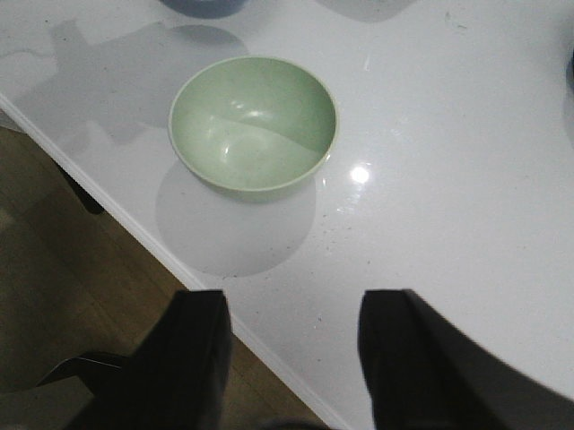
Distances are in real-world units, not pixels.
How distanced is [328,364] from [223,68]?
0.247 meters

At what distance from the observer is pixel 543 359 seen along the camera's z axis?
1.067 feet

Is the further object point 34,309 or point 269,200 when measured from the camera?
point 34,309

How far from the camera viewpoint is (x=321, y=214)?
375mm

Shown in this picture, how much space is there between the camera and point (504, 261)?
360 mm

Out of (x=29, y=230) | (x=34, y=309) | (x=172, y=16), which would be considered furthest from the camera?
(x=29, y=230)

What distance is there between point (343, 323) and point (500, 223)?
16.2 cm

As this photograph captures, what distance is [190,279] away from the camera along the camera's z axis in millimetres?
348

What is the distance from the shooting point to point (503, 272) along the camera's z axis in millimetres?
355

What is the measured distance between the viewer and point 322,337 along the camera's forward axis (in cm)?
32.9

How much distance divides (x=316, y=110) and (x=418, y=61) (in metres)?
0.159

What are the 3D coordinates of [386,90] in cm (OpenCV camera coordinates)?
(10.2, -11.4, 44.1)

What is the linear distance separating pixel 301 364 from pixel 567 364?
19.4 cm

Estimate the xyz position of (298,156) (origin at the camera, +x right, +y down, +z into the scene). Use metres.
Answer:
(0.012, -0.042, 0.383)

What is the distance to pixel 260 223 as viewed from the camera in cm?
36.9

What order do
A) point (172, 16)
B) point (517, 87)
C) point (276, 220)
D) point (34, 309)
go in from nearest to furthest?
point (276, 220) < point (517, 87) < point (172, 16) < point (34, 309)

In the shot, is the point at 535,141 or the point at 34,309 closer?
the point at 535,141

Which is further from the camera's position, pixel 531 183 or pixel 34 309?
pixel 34 309

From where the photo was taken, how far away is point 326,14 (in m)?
0.490

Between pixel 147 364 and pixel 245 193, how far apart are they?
243mm

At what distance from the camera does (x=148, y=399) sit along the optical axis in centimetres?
7.6

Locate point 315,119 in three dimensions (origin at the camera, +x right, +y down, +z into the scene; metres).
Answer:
(0.026, -0.072, 0.375)
